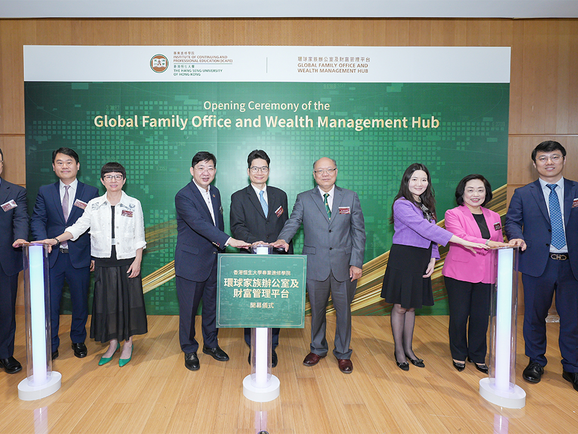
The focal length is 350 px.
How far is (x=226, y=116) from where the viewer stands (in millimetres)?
3963

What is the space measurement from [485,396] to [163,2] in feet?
14.7

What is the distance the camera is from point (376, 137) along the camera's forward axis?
162 inches

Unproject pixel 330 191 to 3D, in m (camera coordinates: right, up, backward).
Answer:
(0.33, 0.20, -2.87)

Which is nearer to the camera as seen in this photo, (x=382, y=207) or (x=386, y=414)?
(x=386, y=414)

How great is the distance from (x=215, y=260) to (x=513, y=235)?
2.35 meters

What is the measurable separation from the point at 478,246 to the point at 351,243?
2.89ft

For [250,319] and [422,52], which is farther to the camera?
[422,52]

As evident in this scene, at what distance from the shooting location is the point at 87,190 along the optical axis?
116 inches

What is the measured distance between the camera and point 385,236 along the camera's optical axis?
423 cm

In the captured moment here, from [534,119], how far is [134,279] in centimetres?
463

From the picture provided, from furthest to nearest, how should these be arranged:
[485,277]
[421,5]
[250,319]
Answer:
1. [421,5]
2. [485,277]
3. [250,319]

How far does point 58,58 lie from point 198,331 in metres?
3.42

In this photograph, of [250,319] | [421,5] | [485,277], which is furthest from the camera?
[421,5]

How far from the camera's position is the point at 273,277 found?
2243 mm

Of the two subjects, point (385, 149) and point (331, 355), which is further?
point (385, 149)

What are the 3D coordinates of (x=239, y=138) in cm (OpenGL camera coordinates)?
(-59, 90, -399)

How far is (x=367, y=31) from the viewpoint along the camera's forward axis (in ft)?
13.2

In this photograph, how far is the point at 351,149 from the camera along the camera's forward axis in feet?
13.5

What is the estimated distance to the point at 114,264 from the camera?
2638 mm

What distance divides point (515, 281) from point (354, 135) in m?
2.26

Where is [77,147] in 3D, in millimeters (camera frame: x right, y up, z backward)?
(-2432, 797, -3806)

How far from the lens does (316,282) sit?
2778 mm
